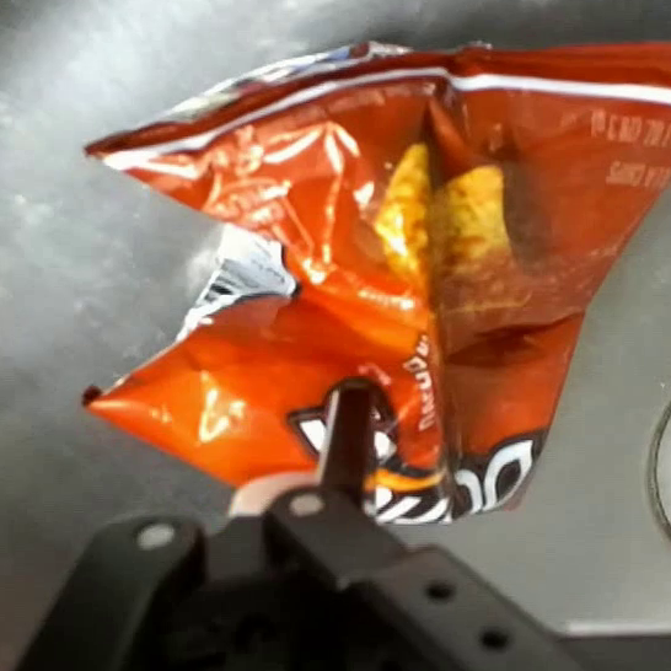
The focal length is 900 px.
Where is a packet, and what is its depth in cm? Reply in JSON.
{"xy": [433, 184], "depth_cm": 17.4}
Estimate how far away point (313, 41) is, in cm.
21.5
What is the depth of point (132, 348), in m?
0.252
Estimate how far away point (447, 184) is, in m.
0.175
